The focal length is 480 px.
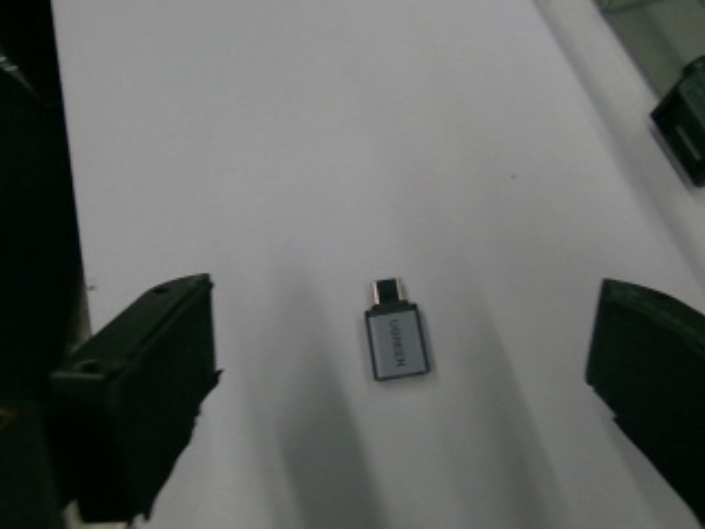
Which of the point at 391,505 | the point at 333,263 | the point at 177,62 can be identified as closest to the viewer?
the point at 391,505

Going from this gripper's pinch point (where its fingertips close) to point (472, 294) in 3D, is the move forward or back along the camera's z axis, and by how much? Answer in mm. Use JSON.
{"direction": "forward", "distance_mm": 22}

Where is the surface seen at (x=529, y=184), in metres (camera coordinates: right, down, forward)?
(0.054, -0.024, 0.145)

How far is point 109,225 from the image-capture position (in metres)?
0.147

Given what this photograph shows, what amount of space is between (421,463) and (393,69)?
124 mm

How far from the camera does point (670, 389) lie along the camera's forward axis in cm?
7.3

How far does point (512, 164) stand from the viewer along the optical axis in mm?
147

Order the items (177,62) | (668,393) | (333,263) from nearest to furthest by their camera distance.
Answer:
(668,393), (333,263), (177,62)

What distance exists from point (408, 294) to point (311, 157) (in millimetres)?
54

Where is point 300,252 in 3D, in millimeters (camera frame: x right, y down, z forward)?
(-15, -4, 141)

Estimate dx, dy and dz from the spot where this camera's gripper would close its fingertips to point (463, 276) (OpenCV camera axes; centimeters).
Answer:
(2.2, -0.3, 2.4)

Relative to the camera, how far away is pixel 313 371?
0.129 m

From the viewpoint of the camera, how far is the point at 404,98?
15.8 centimetres

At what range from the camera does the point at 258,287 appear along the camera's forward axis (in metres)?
0.138

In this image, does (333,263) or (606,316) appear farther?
(333,263)

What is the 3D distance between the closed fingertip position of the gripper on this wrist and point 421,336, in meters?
0.019

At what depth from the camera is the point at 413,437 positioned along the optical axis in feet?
0.400

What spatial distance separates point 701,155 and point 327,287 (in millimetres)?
110

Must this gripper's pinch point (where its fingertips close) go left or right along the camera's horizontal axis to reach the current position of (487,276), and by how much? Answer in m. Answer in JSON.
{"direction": "right", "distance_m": 0.029}

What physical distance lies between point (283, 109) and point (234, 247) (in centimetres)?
5.1

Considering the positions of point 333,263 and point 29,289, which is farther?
point 29,289

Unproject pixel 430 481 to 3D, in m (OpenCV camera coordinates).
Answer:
(0.019, 0.054, 0.118)

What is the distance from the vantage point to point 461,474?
4.66 inches

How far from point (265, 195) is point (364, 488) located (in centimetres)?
8.8

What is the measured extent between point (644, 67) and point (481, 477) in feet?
0.446

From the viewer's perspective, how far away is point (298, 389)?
5.03 inches

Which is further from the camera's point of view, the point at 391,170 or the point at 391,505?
the point at 391,170
